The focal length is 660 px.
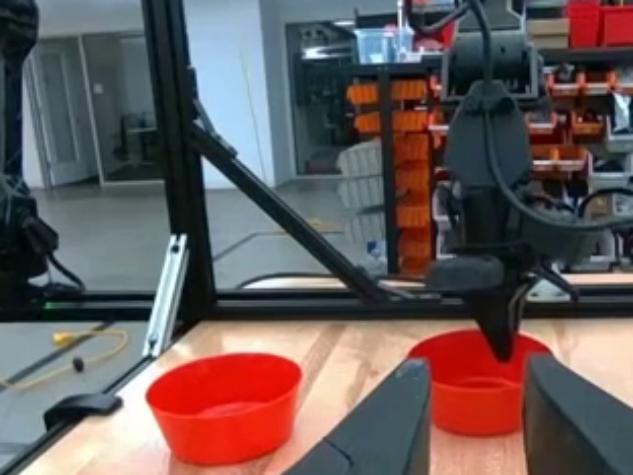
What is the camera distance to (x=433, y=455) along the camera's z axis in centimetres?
46.5

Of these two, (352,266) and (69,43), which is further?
(69,43)

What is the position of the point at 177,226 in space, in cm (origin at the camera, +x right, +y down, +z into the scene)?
(-15.7, -1.2, 78.8)

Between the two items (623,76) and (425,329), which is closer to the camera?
(425,329)

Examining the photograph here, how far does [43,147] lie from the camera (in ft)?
15.944

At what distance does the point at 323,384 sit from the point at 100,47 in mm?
4748

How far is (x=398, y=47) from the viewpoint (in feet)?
9.483

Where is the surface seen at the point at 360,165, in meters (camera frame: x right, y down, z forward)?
(0.190, -0.297, 2.748)

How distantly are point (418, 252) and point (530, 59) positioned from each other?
2.185 metres

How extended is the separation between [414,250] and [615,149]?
3.007ft

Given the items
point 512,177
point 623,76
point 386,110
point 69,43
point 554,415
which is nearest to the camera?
point 554,415

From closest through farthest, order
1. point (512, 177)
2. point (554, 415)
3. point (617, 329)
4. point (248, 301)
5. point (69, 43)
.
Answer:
point (554, 415), point (512, 177), point (617, 329), point (248, 301), point (69, 43)

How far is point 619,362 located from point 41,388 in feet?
7.533

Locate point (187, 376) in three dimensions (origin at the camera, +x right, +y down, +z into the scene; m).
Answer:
(-0.103, 0.113, 0.546)

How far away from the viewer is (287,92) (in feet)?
15.734

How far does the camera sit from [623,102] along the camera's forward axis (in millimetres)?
2016

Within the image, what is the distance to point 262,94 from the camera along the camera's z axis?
15.818ft

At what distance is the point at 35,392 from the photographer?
2.426 meters

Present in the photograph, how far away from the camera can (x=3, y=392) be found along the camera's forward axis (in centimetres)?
245.1

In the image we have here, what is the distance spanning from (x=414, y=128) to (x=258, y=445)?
2263mm

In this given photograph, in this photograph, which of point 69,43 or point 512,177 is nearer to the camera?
point 512,177

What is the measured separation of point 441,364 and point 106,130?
15.354 ft

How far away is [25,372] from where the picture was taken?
100.66 inches
